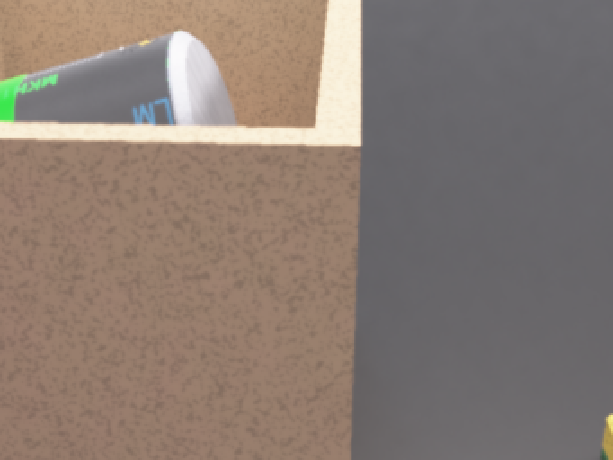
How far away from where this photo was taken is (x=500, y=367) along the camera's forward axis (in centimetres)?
61.5

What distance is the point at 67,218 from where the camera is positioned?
0.31 metres

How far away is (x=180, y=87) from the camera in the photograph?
0.38 meters

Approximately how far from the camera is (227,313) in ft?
1.06

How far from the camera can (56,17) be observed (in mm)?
584
